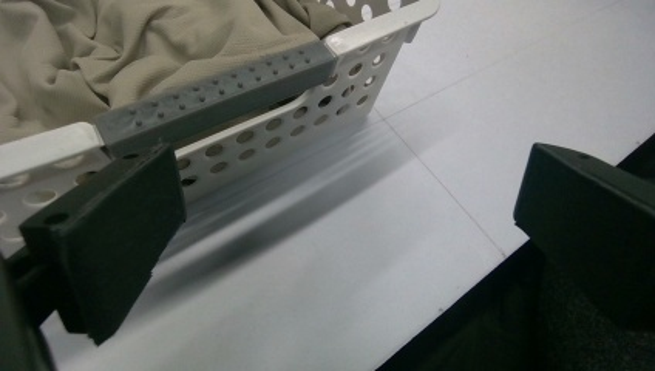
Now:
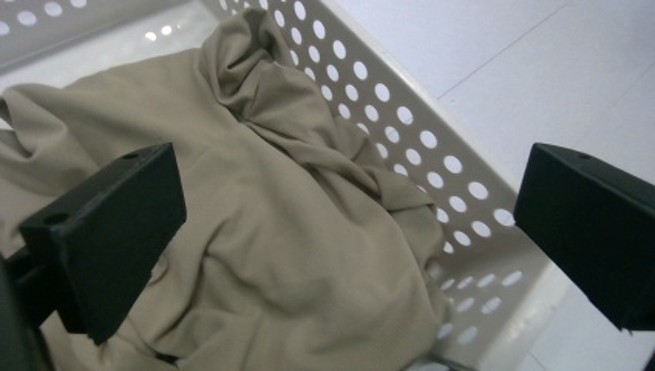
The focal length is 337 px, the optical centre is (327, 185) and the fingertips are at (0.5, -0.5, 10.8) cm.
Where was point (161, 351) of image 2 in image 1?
[97, 91]
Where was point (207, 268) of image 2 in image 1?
[148, 38]
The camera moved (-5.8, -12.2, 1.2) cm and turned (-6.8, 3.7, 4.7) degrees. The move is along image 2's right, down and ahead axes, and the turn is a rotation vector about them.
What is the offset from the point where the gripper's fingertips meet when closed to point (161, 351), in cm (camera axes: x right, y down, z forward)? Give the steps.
Match in image 1: (97, 91)
Lens distortion: small
Without the rotation = (97, 91) rotated by (6.8, -3.7, -4.7) degrees = (44, 62)
Parallax in y = 62 - 351 = -289 px
Pixels from centre = 62 - 185 = -123 px
Depth = (focal length × move down - pixels from centre × move ahead) / parallax = (337 × (-12.2) - (-123) × 1.2) / (-289) = (-4111.4 - (-147.6)) / (-289) = -3963.8 / (-289) = 13.7 cm
Right of the camera = (x - centre x) × depth / focal length = (161 - 327) × 13.7 / 337 = -6.7 cm
Down from the camera = (y - centre y) × depth / focal length = (351 - 185) × 13.7 / 337 = 6.7 cm
From the fingertips = (right, down, depth) - fingertips = (-6.7, 6.7, 13.7) - (0.5, -0.5, 10.8) = (-7.2, 7.2, 2.9) cm
Between the fingers? no
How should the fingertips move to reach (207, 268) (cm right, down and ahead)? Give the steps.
Match in image 1: (148, 38)
Lens distortion: small
Without the rotation = (148, 38) rotated by (6.8, -3.7, -4.7) degrees = (92, -2)
Parallax in y = -2 - 268 = -270 px
Pixels from centre = -2 - 185 = -187 px
Depth = (focal length × move down - pixels from centre × move ahead) / parallax = (337 × (-12.2) - (-187) × 1.2) / (-270) = (-4111.4 - (-224.4)) / (-270) = -3887 / (-270) = 14.4 cm
Right of the camera = (x - centre x) × depth / focal length = (207 - 327) × 14.4 / 337 = -5.1 cm
Down from the camera = (y - centre y) × depth / focal length = (268 - 185) × 14.4 / 337 = 3.5 cm
From the fingertips = (right, down, depth) - fingertips = (-5.1, 3.5, 14.4) - (0.5, -0.5, 10.8) = (-5.6, 4.0, 3.6) cm
Between the fingers? no
